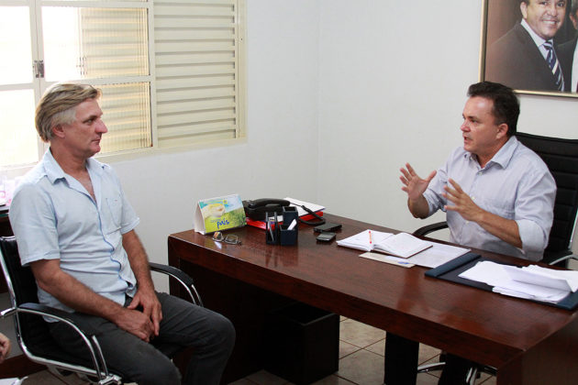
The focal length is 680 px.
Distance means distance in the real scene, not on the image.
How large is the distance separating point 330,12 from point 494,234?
2367 mm

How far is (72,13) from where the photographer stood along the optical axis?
336 cm

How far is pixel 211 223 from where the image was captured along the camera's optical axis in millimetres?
2920

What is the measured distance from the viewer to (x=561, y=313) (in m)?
2.06

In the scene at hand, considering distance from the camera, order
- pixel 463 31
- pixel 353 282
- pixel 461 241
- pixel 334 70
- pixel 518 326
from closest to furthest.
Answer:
pixel 518 326, pixel 353 282, pixel 461 241, pixel 463 31, pixel 334 70

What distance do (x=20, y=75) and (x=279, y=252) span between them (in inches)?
61.0

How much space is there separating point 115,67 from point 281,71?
1.20m

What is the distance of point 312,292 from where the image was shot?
93.0 inches

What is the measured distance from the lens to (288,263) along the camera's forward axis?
101 inches

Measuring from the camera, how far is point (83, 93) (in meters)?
2.50

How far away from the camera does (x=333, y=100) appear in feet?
15.2

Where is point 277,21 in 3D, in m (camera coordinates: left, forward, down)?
(0.07, 4.34, -1.09)

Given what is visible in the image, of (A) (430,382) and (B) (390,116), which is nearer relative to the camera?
(A) (430,382)

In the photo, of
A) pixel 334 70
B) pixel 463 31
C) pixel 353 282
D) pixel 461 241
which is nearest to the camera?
pixel 353 282

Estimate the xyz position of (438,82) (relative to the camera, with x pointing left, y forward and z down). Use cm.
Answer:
(-89, 406, -66)

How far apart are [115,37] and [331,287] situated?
198 cm

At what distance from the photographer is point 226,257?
2.68 m

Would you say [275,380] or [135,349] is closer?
[135,349]

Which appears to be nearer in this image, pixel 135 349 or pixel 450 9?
pixel 135 349

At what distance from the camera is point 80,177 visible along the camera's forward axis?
8.36ft

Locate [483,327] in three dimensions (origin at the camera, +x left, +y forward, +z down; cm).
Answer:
(-56, 198, 39)

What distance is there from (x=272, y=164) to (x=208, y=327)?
2.10m

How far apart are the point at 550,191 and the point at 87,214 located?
1.80 metres
